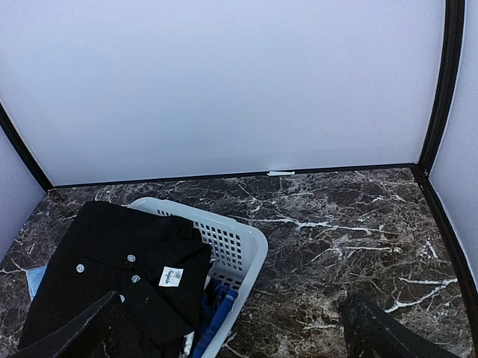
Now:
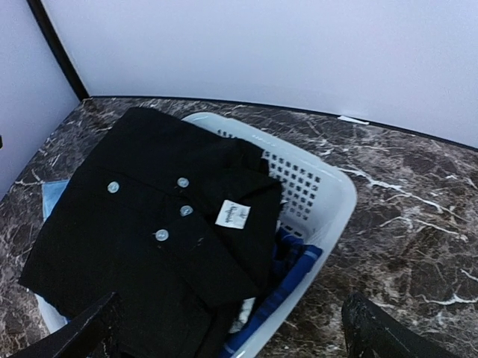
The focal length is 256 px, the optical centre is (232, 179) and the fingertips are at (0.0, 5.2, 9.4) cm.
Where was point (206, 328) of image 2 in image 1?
out of view
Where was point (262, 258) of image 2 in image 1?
[193, 305]
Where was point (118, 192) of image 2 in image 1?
[84, 272]
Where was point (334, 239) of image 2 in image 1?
[251, 282]
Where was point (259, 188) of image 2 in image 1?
[190, 253]
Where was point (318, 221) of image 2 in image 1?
[249, 269]
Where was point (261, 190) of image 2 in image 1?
[192, 254]
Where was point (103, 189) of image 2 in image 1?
[73, 270]
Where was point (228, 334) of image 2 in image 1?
out of view
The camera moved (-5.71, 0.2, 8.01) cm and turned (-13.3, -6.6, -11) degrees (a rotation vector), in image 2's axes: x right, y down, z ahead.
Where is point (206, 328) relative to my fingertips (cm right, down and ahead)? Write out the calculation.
Same point in image 1: out of view, so can't triangulate
Estimated depth ≈ 17.3 cm
Right of the camera ≈ -2.0 cm
Down from the camera ≈ 11.4 cm
From the fingertips = (right, down, depth) − fingertips = (-2.0, 11.4, 17.3) − (0.0, 5.2, 9.4) = (-2.0, 6.2, 7.9) cm
Between the fingers? no
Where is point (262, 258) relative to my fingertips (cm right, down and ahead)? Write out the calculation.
Same point in image 1: (193, 305)
Lens distortion: too large to triangulate
Estimated depth ≈ 20.9 cm
Right of the camera ≈ 2.6 cm
Down from the camera ≈ 6.7 cm
From the fingertips = (right, down, depth) − fingertips = (2.6, 6.7, 20.9) − (0.0, 5.2, 9.4) = (2.6, 1.5, 11.5) cm
Between the fingers? no
